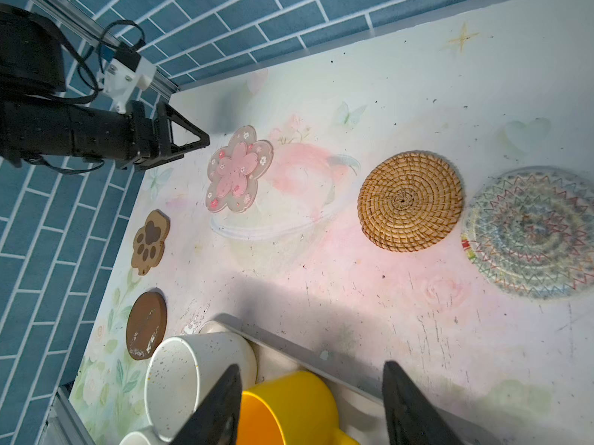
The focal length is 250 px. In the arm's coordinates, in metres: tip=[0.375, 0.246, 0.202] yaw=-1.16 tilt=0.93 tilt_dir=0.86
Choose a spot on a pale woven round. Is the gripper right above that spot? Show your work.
Pale woven round: at (544, 232)
Spot straight below the gripper: (404, 345)
Offset right in the picture ≈ 0.124 m
Offset up in the picture ≈ 0.087 m
Picture right, in the arm's axes = (cos(yaw), sin(yaw)) = (cos(-1.16), sin(-1.16)) = (0.399, -0.917)
Picture up, in the arm's axes = (-sin(yaw), cos(yaw)) = (0.917, 0.399)
Move = offset right × picture right + offset up × picture up = 0.124 × (0.399, -0.917) + 0.087 × (0.917, 0.399) = (0.129, -0.079) m
Target = tip + move = (0.375, 0.246) + (0.129, -0.079) = (0.504, 0.167) m
Distance to move = √(0.129² + (-0.079)²) = 0.151 m
Lined up (within 0.02 m)? 0.151 ≥ 0.02, so no
